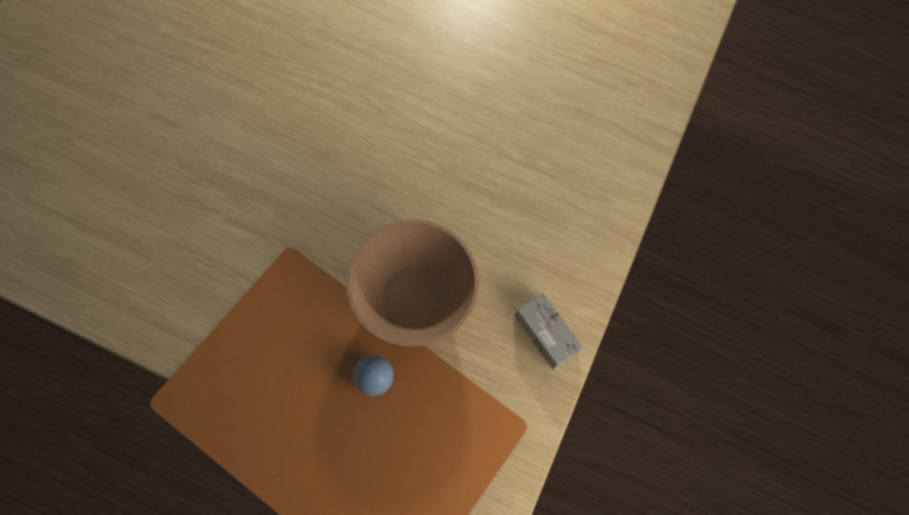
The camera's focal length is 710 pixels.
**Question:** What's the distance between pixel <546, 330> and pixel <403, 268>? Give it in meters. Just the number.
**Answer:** 0.165

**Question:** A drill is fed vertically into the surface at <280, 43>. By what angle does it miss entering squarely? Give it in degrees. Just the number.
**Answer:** 0

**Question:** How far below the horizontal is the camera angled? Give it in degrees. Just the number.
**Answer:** 71

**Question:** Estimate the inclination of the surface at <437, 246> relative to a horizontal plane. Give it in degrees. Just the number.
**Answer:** 62

